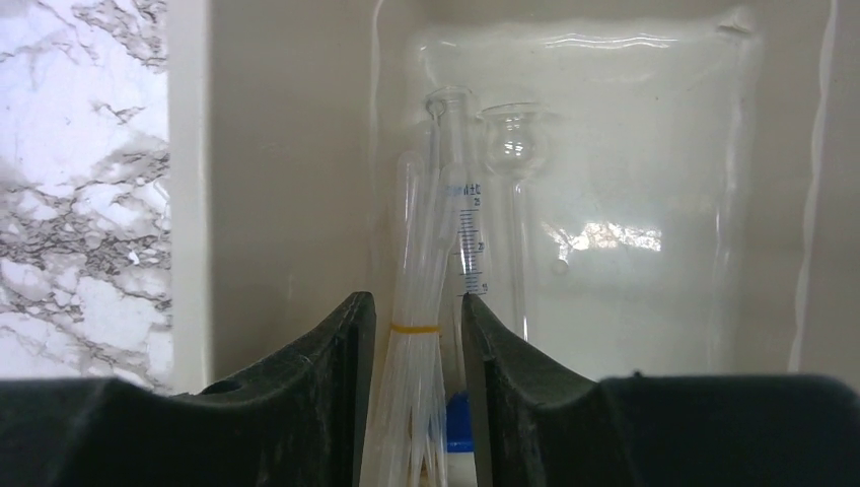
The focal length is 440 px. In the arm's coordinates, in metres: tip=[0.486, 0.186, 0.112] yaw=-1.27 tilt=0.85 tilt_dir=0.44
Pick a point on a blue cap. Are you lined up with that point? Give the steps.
Blue cap: at (460, 445)
Spot straight below the gripper: (440, 283)
Error right in the picture ≈ 0.009 m
Error up in the picture ≈ -0.072 m
Picture right, in the arm's axes = (cos(yaw), sin(yaw)) = (cos(-1.27), sin(-1.27)) = (0.296, -0.955)
Picture up, in the arm's axes = (-sin(yaw), cos(yaw)) = (0.955, 0.296)
Move = error right × picture right + error up × picture up = 0.009 × (0.296, -0.955) + (-0.072) × (0.955, 0.296) = (-0.066, -0.030) m
New position = tip + move = (0.486, 0.186) + (-0.066, -0.030) = (0.420, 0.156) m
Length of the move = √((-0.066)² + (-0.030)²) = 0.072 m
Lined up (within 0.02 m)? 0.072 ≥ 0.02, so no
